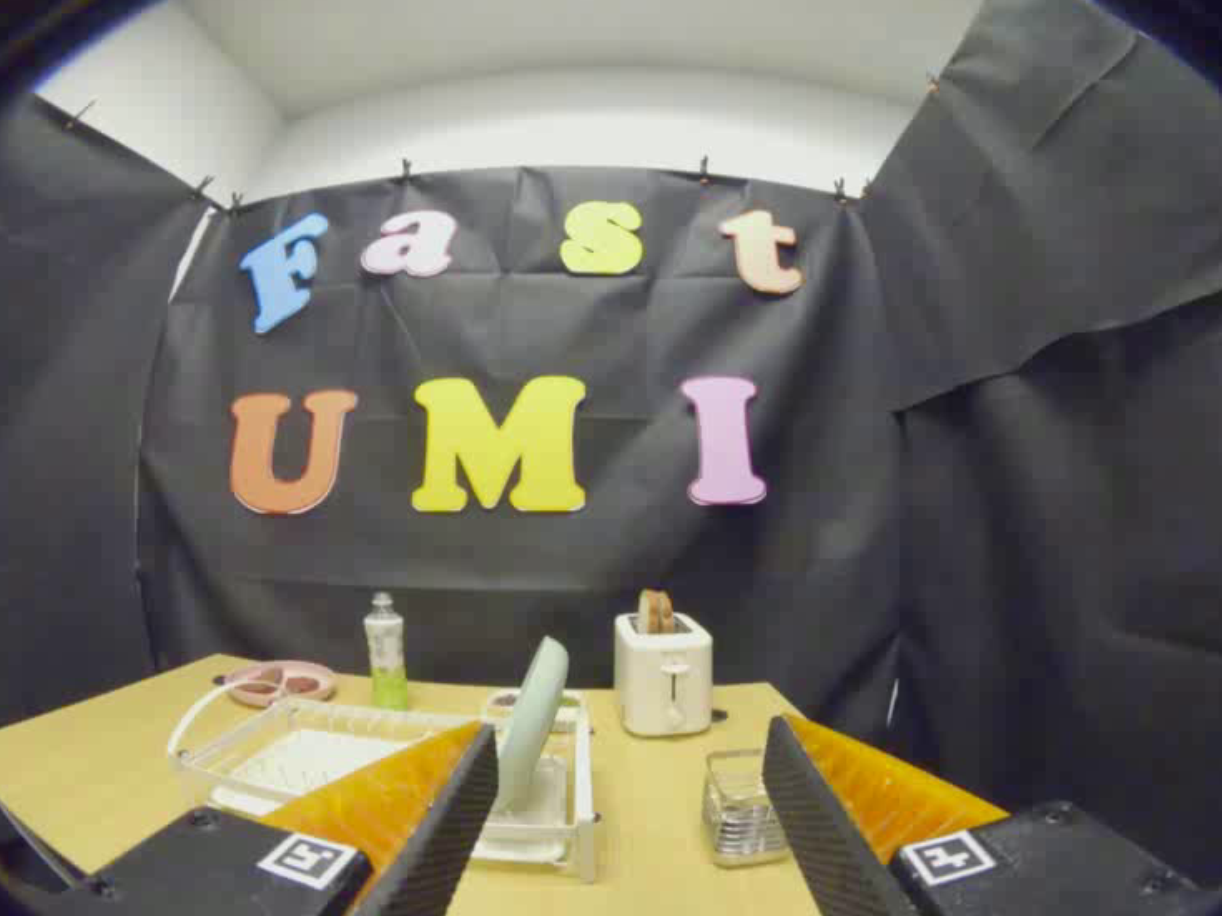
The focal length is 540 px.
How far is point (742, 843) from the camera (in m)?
0.355
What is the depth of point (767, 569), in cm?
108.5
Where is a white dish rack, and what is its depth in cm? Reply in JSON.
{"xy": [339, 747], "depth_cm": 52.6}
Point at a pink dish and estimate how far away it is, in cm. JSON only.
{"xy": [281, 682], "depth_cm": 73.6}
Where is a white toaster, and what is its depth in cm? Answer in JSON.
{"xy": [662, 672], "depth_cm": 68.6}
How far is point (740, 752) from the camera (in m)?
0.427
